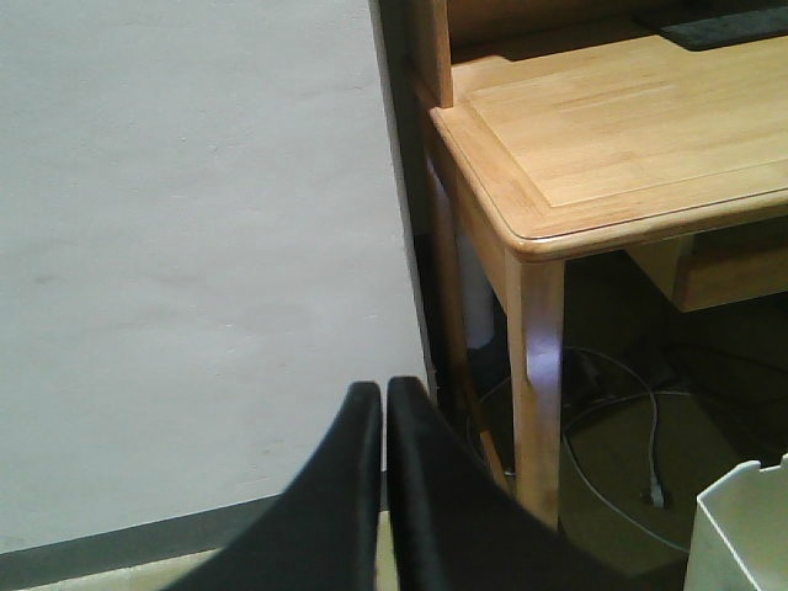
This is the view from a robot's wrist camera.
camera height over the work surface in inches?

approximately 10.7 inches

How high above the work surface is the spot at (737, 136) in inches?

approximately 0.0 inches

